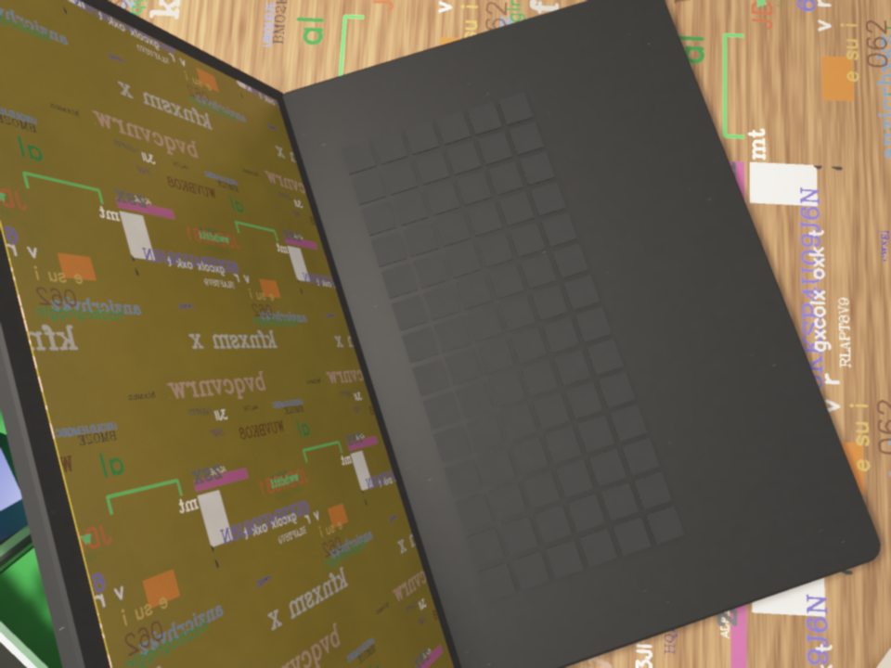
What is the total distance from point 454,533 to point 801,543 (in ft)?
0.607

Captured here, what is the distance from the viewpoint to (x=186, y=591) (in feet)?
0.817

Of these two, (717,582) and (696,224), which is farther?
(696,224)

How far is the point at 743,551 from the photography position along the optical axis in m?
0.404

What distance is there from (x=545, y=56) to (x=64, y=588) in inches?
14.53

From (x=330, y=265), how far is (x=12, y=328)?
210 millimetres

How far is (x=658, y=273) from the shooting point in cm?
42.6

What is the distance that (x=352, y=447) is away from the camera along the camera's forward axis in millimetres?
373

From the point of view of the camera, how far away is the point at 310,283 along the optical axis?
1.290 ft

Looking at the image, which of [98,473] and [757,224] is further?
[757,224]

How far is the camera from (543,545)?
0.405 meters

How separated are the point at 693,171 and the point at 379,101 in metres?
0.185

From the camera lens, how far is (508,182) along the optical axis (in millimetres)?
433

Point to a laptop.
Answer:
(395, 352)

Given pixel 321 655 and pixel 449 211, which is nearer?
pixel 321 655

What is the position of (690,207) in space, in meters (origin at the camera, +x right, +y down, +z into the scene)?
(0.140, -0.072, 0.432)

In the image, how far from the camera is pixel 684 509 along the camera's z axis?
1.336ft

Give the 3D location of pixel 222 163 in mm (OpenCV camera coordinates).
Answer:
(-105, -80, 358)
